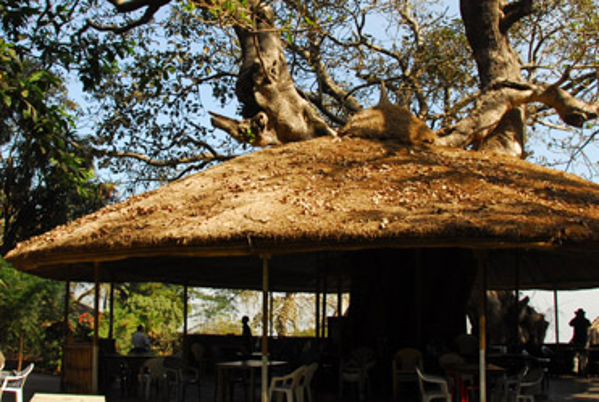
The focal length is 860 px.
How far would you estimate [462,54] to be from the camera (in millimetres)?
21625

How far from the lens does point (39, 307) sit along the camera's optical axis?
21.5 metres

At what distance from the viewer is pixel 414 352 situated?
12.7 m

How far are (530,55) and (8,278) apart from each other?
1412 cm

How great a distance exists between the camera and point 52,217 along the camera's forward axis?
22.8m

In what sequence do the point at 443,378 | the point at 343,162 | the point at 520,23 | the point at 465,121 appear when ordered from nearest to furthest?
1. the point at 443,378
2. the point at 343,162
3. the point at 465,121
4. the point at 520,23

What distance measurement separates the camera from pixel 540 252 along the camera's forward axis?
16.0 metres

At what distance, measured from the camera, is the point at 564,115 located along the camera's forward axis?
55.7 ft

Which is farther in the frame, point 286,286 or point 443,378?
point 286,286

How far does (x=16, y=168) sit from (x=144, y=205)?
1149 centimetres

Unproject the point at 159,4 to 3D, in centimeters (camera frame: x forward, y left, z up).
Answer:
(1804, 301, 422)

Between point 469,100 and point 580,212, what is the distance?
8.51 meters

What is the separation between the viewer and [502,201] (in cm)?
1083

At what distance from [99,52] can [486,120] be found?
10.4 metres

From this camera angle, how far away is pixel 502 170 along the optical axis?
12916 mm

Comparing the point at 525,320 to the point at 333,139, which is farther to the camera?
the point at 525,320

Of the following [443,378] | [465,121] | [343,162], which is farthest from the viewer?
[465,121]

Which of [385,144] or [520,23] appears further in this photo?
[520,23]

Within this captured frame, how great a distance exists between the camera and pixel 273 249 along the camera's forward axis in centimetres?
1047

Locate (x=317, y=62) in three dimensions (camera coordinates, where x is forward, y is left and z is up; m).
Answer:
(19.59, -0.41, 3.20)

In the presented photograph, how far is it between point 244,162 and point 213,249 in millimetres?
3742

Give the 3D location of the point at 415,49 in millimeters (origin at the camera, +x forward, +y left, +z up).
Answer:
(21696, -2949, 3857)

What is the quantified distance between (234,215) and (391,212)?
1.98m
